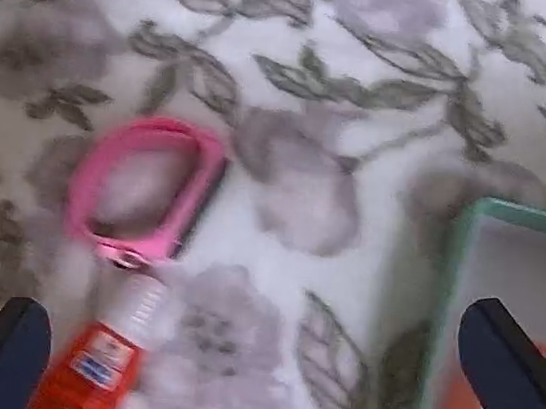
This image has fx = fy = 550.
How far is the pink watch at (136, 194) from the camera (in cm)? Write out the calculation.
True size ≈ 6.0 cm
Opposite edges: (101, 256), (180, 120)
Apparent size = sqrt((180 - 101)^2 + (256 - 120)^2) = 157 px
Distance = focal length * true size / apparent size = 550 * 6.0 / 157 = 21.0 cm
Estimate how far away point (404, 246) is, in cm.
21.3
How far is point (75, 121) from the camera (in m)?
0.226
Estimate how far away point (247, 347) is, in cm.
19.5
